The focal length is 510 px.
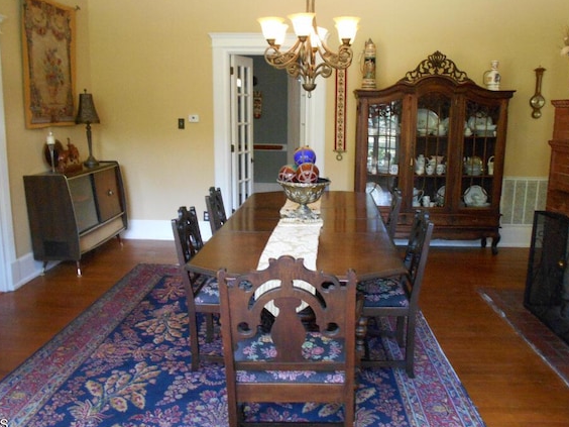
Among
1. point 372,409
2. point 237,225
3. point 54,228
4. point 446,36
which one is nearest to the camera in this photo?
point 372,409

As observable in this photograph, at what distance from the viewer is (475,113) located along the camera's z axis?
485 cm

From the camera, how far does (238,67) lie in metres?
5.32

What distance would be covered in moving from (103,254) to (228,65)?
88.4 inches

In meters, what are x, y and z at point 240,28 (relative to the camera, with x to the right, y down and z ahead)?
(-0.44, -1.84, 5.03)

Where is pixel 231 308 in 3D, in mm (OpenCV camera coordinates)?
(-183, 329, 1770)

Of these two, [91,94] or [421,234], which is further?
[91,94]

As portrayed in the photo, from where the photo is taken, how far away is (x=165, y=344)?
3078 millimetres

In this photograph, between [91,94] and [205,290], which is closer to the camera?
[205,290]

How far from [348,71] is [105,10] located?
2.52m

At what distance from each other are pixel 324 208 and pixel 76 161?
8.69 ft

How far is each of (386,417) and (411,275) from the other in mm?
716

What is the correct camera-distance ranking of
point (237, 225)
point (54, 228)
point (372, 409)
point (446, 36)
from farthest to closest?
point (446, 36), point (54, 228), point (237, 225), point (372, 409)

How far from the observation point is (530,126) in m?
5.07

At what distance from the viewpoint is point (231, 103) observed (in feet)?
17.2

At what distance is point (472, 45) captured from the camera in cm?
496

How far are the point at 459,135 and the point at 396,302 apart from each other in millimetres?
2806

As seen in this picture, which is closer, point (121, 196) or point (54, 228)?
point (54, 228)

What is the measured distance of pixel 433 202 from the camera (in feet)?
16.5

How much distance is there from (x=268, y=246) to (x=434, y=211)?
290 cm

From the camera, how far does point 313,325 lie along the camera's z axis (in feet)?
7.98

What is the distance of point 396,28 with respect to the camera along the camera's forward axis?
4972 mm

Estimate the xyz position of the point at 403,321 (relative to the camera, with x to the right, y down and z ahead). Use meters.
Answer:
(0.72, 0.65, 3.08)
